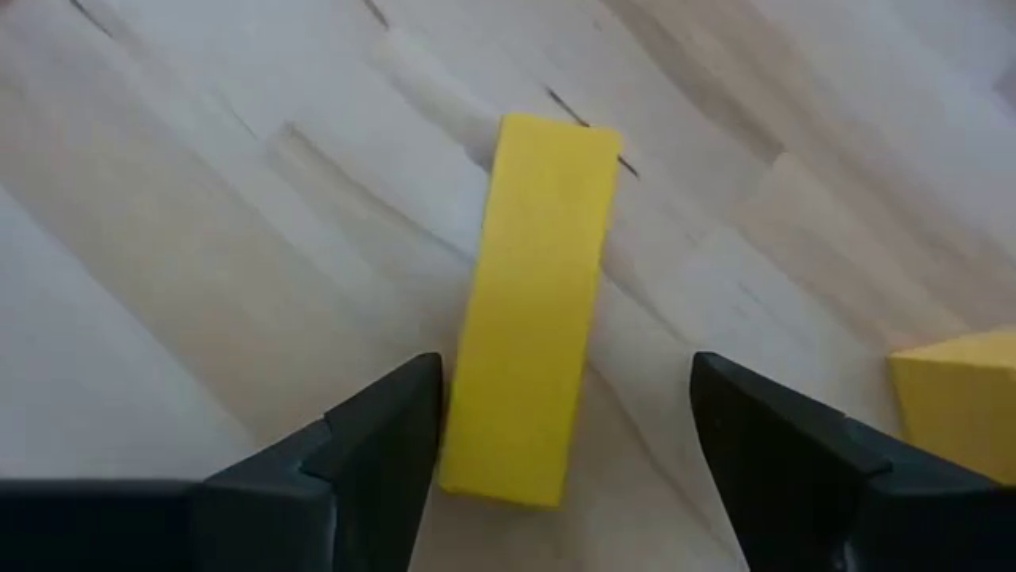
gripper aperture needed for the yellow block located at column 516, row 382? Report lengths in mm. approximately 25 mm
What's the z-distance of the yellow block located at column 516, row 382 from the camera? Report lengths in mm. approximately 105 mm
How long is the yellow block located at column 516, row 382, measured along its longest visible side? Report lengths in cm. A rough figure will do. approximately 8 cm
